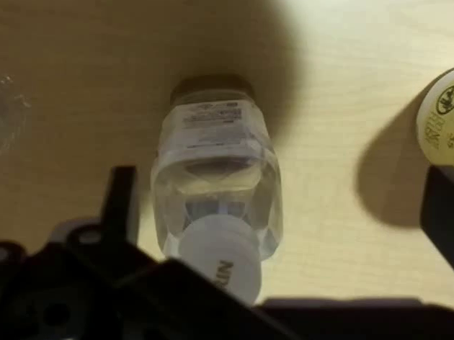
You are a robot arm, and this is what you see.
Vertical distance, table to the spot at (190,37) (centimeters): 0.0
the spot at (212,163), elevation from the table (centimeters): 16.5
